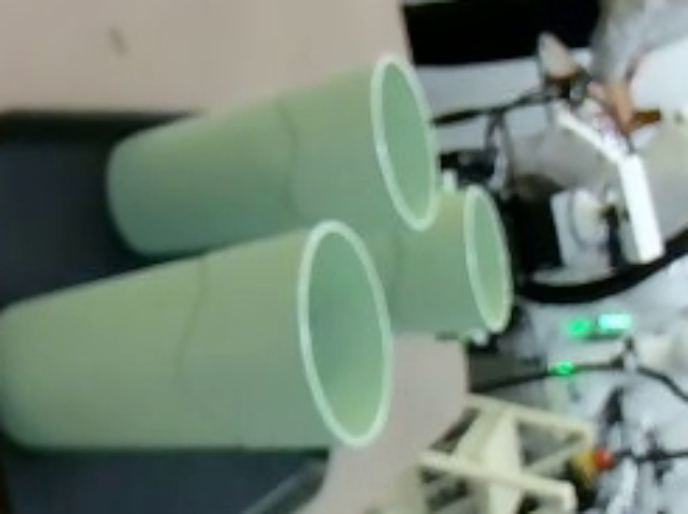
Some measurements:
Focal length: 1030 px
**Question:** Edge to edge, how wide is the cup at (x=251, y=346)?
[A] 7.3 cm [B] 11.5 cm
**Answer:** [A] 7.3 cm

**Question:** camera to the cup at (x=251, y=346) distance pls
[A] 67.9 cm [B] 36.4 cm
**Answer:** [B] 36.4 cm

